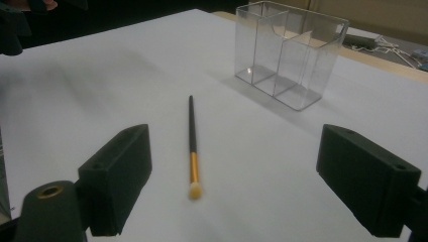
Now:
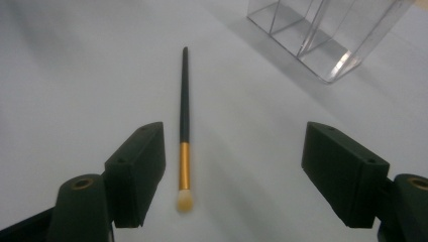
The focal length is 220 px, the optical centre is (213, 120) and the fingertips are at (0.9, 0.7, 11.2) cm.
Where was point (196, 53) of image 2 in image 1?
[198, 99]
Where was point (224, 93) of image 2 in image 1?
[222, 122]
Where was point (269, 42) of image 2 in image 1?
[252, 89]
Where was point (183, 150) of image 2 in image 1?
[192, 157]
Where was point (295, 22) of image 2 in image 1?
[269, 76]
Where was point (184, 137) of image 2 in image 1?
[193, 149]
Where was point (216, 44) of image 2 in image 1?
[213, 93]
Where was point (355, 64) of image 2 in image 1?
[316, 97]
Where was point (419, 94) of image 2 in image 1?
[371, 114]
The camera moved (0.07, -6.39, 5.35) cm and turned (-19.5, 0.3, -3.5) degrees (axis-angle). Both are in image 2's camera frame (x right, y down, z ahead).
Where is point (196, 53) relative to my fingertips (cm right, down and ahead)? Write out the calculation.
Same point in image 1: (198, 99)
Lens distortion: small
Without the rotation = (198, 99) rotated by (19.5, -0.3, 3.5) degrees = (199, 17)
Disparity in y = 17 − 53 = -36 px
Pixels from centre = 17 − 120 = -103 px
Depth = (focal length × move down − pixels from centre × move ahead) / disparity = (220 × (-6.39) − (-103) × 5.35) / (-36) = (-1405.8 − (-551.05)) / (-36) = -854.75 / (-36) = 23.7 cm
Right of the camera = (x − centre x) × depth / focal length = (196 − 213) × 23.7 / 220 = -1.8 cm
Down from the camera = (y − centre y) × depth / focal length = (53 − 120) × 23.7 / 220 = -7.2 cm
Offset = (right, down, depth) − fingertips = (-1.8, -7.2, 23.7) − (0.9, 0.7, 11.2) = (-2.7, -7.9, 12.5) cm
Would the fingertips close on that exact spot? no
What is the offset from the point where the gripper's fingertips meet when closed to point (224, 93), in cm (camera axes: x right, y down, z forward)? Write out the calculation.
Same point in image 1: (222, 122)
Lens distortion: small
Without the rotation = (222, 122) rotated by (19.5, -0.3, 3.5) degrees = (224, 45)
Disparity in y = 45 − 93 = -48 px
Pixels from centre = 45 − 120 = -75 px
Depth = (focal length × move down − pixels from centre × move ahead) / disparity = (220 × (-6.39) − (-75) × 5.35) / (-48) = (-1405.8 − (-401.25)) / (-48) = -1004.55 / (-48) = 20.9 cm
Right of the camera = (x − centre x) × depth / focal length = (224 − 213) × 20.9 / 220 = 1.0 cm
Down from the camera = (y − centre y) × depth / focal length = (93 − 120) × 20.9 / 220 = -2.6 cm
Offset = (right, down, depth) − fingertips = (1.0, -2.6, 20.9) − (0.9, 0.7, 11.2) = (0.1, -3.3, 9.7) cm
Would the fingertips close on that exact spot? no
